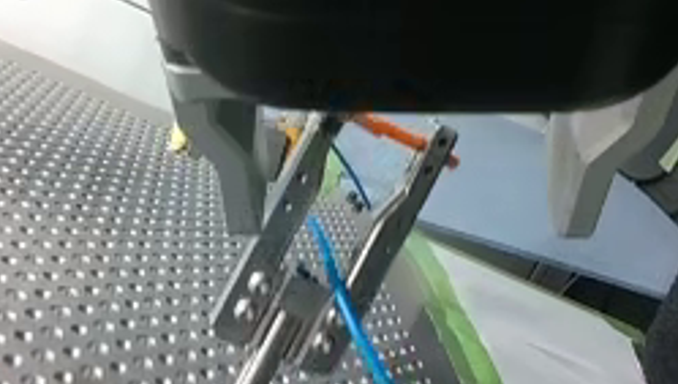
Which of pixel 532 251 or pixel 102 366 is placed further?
pixel 532 251

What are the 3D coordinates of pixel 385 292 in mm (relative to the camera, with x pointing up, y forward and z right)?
(-75, 616, 34)

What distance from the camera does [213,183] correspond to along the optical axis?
0.66 meters

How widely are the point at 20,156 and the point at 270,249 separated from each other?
38.7 centimetres

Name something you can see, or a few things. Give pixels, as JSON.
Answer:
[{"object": "blue cable", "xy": [344, 295]}]

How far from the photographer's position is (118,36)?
3.983 feet

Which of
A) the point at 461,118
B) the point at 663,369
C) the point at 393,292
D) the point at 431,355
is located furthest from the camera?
the point at 461,118

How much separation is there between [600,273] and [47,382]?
29.51 inches

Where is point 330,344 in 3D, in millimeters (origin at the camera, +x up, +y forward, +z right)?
(-35, 191, -2)

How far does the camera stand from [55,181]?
0.51 metres

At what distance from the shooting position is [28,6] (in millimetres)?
1171

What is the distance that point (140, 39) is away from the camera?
4.014 ft

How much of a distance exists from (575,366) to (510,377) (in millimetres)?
154

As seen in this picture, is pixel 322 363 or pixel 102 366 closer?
pixel 322 363

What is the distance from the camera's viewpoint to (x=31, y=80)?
0.69 m

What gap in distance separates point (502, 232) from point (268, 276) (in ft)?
2.58

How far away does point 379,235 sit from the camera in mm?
185

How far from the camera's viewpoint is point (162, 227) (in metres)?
0.52
